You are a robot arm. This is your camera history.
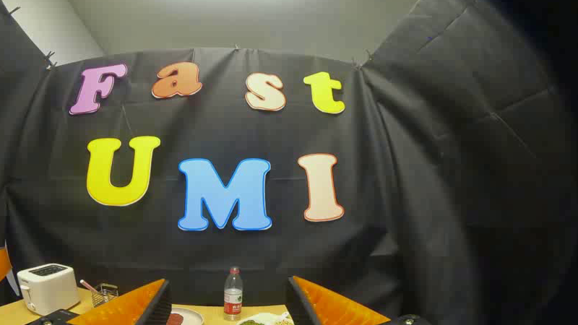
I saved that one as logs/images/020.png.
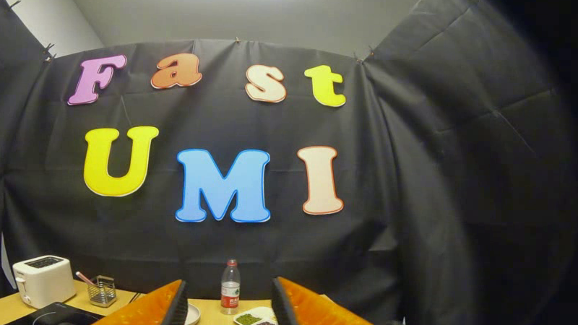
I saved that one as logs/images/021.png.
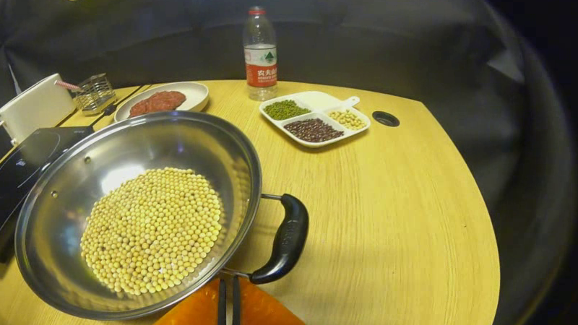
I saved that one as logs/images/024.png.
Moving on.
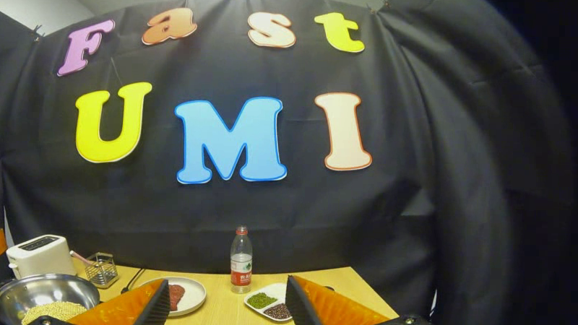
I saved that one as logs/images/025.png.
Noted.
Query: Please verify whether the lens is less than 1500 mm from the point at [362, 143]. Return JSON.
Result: {"value": true}
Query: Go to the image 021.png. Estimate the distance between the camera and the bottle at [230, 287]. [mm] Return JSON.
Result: {"value_mm": 598}
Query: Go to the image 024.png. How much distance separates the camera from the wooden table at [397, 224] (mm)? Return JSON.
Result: {"value_mm": 236}
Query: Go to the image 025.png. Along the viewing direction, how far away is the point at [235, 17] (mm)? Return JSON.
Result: {"value_mm": 762}
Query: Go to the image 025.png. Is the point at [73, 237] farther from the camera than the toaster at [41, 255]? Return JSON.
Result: {"value": true}
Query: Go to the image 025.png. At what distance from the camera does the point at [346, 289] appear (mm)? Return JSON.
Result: {"value_mm": 569}
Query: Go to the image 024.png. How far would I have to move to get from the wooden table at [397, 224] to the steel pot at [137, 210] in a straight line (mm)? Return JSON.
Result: {"value_mm": 293}
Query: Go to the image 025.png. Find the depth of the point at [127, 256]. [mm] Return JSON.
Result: {"value_mm": 585}
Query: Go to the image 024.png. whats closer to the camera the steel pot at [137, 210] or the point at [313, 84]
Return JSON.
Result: {"value": "steel pot at [137, 210]"}
